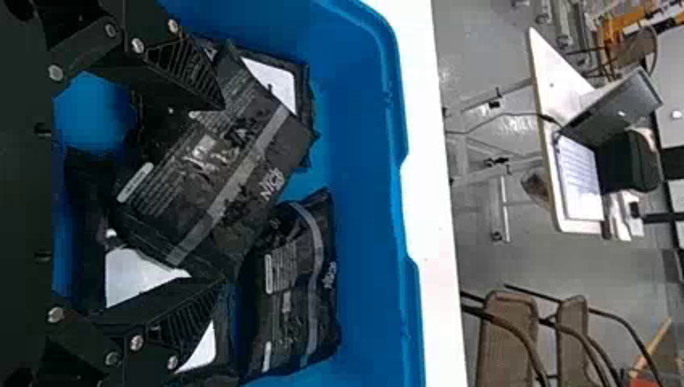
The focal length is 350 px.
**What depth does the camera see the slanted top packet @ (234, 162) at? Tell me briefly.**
Maybe 207 millimetres.

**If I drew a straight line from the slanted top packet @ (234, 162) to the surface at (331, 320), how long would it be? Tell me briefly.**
Looks like 152 millimetres.

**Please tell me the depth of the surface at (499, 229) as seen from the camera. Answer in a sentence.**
The surface at (499, 229) sits about 2209 millimetres away.

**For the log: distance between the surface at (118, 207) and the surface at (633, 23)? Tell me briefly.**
About 6945 millimetres.

